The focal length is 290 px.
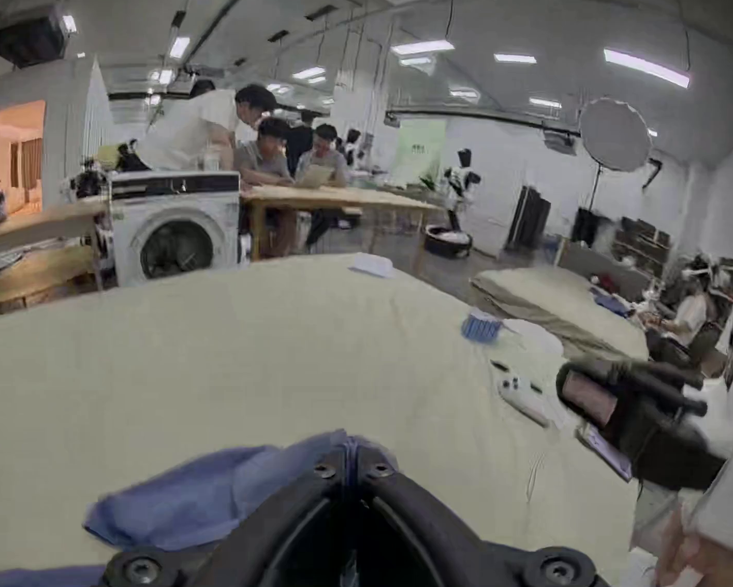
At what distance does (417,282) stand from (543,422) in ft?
2.046

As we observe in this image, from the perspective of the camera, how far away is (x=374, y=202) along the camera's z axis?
1.760 metres

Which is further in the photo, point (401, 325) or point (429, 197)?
point (429, 197)

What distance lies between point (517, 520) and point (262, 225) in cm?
149.0

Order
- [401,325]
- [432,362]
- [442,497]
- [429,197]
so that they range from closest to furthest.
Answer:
[442,497] → [432,362] → [401,325] → [429,197]

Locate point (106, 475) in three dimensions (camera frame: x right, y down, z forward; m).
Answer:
(-0.288, 0.197, 0.196)

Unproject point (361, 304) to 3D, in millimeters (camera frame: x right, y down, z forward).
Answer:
(-13, 27, 736)

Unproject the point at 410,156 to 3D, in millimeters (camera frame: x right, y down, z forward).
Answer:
(795, -2434, 4889)

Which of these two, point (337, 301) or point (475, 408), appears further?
point (337, 301)

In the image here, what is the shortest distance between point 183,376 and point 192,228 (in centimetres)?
96.7

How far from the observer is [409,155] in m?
4.909

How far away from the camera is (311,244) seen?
2.523 metres

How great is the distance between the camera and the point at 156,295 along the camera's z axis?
1.970 feet

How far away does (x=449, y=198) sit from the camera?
3.940 meters

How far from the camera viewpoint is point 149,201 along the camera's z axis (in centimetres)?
90.4

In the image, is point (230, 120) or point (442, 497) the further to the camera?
point (230, 120)

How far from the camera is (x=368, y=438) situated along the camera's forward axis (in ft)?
1.162

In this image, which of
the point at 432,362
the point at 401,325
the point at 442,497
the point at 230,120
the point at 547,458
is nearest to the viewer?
the point at 442,497

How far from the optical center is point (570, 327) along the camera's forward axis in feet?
4.451

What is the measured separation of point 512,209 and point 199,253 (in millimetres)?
4742

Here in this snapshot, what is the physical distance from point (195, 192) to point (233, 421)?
1.047 metres

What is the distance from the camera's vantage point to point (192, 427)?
303mm

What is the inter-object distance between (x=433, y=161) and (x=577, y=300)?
356.6 cm
